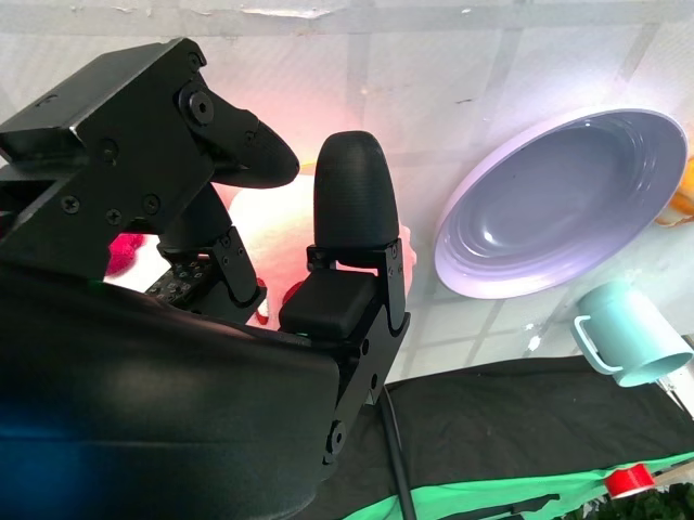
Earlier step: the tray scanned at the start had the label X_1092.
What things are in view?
A black gripper, a light purple bowl, a pale teal mug, a black cloth with a green edge and a small red object are in view.

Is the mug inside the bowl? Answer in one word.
No

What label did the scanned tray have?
The label was X_1092.

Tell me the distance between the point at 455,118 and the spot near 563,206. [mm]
141

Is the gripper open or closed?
The gripper is open.

